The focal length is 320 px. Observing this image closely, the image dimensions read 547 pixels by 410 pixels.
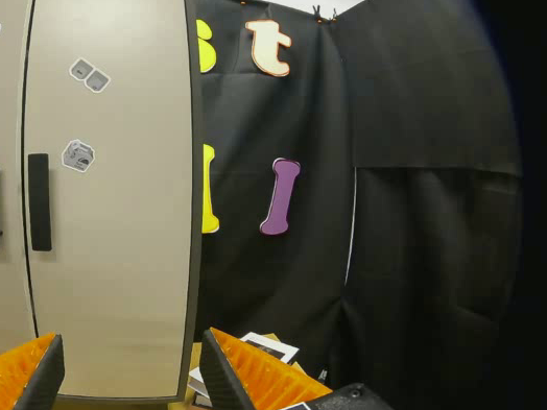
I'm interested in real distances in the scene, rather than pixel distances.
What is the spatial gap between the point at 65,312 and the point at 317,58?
1.154m

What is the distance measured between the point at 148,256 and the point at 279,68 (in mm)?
850

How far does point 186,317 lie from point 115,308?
0.360 feet

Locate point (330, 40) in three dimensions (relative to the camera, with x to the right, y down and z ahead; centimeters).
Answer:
(33.3, -71.2, 104.9)

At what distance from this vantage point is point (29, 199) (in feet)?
0.967

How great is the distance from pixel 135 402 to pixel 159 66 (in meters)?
0.616

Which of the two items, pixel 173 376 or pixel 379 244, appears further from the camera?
pixel 379 244

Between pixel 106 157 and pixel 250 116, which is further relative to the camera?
pixel 250 116

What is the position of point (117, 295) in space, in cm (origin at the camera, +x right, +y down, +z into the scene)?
(-20.6, 14.2, 37.6)

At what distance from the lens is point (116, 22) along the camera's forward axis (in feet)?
1.085

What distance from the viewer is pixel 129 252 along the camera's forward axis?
37.8cm

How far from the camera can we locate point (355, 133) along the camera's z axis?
1.103 m

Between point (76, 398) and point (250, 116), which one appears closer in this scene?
point (76, 398)

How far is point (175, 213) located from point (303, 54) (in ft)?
2.990

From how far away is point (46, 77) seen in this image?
294mm

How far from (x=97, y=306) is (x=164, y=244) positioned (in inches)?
5.42

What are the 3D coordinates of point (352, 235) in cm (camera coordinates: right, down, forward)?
(31.4, 11.5, 115.7)

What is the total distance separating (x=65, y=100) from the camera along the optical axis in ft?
1.021

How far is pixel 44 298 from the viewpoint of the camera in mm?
325

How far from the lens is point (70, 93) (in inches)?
12.34

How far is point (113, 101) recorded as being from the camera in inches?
13.56
